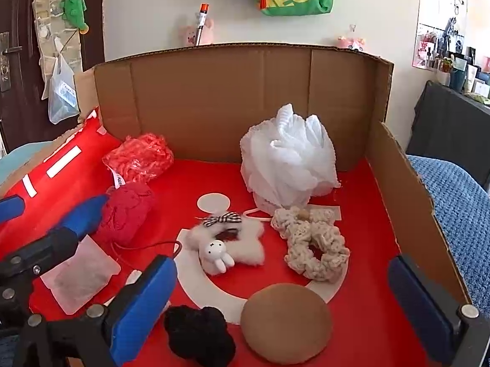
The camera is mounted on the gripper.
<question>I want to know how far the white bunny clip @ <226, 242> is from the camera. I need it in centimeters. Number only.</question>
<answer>18.0</answer>
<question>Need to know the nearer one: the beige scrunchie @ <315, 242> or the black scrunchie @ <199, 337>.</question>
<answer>black scrunchie</answer>
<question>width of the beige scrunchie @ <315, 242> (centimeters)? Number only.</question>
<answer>4.1</answer>
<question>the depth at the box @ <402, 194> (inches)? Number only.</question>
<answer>6.6</answer>
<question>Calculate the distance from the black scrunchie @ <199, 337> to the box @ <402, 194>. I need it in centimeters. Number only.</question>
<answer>15.5</answer>
